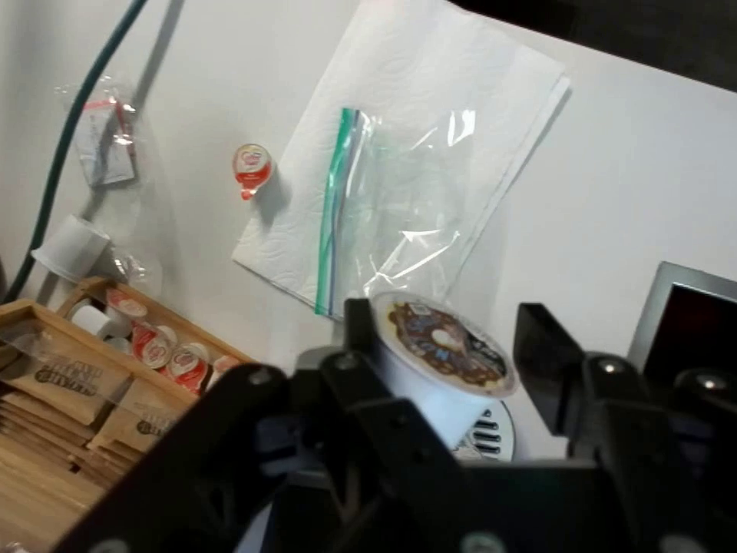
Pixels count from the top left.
dist the coffee pod at (444, 356) to the paper towel at (428, 54)?

Estimated: 39.0 cm.

Need depth of the surface at (370, 152) from the camera.

Close to 48.9 cm.

depth check: the single creamer at (252, 164) vs the coffee pod at (444, 356), which is farther

That would be the single creamer.

how far is the surface at (79, 503) from the surface at (152, 121) in real life

My estimate is 34.1 cm.

Where along the depth axis is the paper towel at (428, 54), counting from the camera?

48.1 cm.

Compute the depth of the surface at (152, 121) in camera coordinates.

Its depth is about 48.0 cm.

From where this photo was taken, how far away is the surface at (51, 434)?

The surface at (51, 434) sits about 32.8 cm away.

Is the surface at (354, 159) further away from the camera than the surface at (79, 503)?

yes

